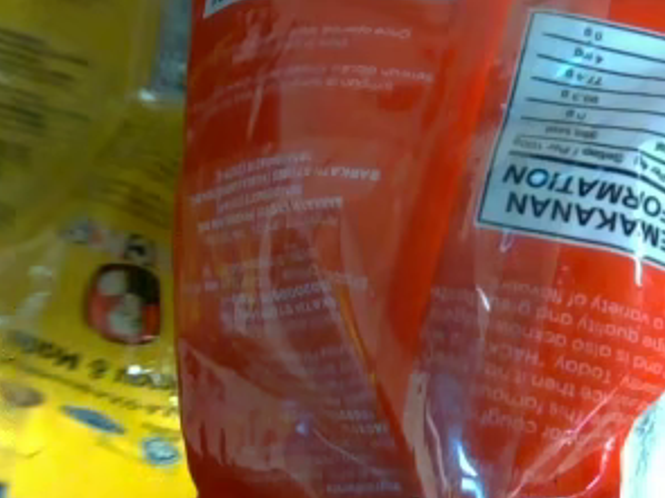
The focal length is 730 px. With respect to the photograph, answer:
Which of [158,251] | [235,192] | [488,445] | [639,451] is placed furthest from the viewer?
[639,451]

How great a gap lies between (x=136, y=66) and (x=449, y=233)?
106 mm

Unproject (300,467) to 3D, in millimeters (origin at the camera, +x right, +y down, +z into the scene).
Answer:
(-4, 28, 94)

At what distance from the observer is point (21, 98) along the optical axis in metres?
0.170

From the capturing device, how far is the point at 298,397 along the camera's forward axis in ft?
0.311

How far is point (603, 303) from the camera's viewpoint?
8.0 centimetres

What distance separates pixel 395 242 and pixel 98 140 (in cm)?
10.1

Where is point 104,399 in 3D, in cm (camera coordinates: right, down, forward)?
(-5.0, 3.4, 17.3)

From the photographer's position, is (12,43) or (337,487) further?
(12,43)

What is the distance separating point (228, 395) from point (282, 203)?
27mm

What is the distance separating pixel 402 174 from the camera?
3.60 inches

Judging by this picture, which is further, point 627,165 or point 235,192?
point 235,192

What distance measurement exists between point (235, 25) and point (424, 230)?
4.2 centimetres

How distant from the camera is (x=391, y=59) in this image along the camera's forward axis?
0.315ft

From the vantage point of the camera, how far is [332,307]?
0.304ft

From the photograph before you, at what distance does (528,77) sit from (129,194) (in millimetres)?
105

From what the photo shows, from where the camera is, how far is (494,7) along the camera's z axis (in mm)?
92

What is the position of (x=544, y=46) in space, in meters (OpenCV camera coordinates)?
(0.026, -0.025, 0.088)

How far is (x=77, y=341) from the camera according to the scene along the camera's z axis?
0.556 feet

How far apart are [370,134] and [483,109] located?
0.049ft

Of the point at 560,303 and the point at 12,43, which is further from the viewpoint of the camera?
the point at 12,43

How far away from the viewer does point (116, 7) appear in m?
0.168

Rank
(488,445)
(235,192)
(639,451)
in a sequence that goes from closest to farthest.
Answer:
(488,445) < (235,192) < (639,451)
